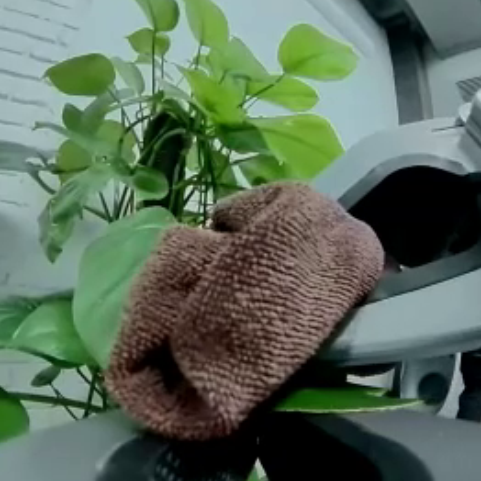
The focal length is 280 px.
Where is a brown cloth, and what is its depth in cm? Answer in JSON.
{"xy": [230, 305], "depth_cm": 6.2}
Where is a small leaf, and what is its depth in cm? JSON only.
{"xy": [87, 76], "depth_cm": 37.9}
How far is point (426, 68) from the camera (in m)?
2.168
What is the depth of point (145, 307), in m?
0.065
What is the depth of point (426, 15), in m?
1.600
